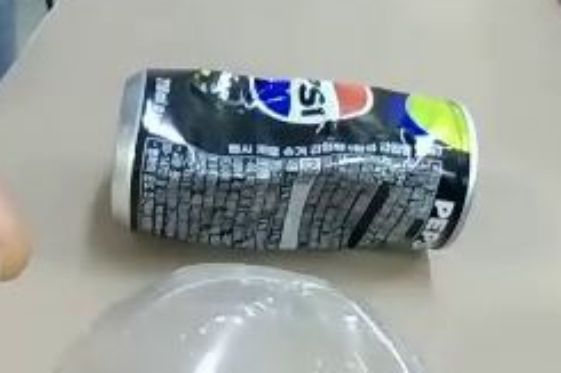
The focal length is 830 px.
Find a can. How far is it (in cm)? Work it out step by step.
Position in the image: (230, 159)
Opposite edges: (115, 149), (475, 182)
Size in pixels = sqrt((475 - 115)**2 + (182 - 149)**2) = 362 px
Actual size ~ 11.2 cm
Distance from the camera = focal length * actual size / size in pixels = 830 * 11.2 / 362 = 25.7 cm
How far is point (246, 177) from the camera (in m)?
0.242
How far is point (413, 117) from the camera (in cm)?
25.0
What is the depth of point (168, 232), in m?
0.258
